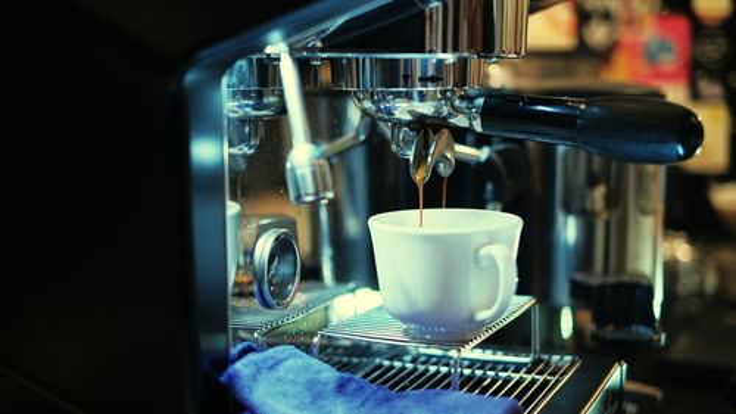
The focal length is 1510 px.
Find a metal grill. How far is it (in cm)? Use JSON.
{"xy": [409, 338], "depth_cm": 87.0}
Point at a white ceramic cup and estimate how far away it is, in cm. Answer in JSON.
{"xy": [446, 267], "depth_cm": 83.3}
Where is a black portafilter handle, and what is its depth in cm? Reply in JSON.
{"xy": [596, 125], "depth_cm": 76.3}
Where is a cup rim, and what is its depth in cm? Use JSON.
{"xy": [446, 230], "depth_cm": 83.3}
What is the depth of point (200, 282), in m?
0.764
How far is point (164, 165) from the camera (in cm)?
74.7
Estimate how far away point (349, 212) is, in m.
1.013
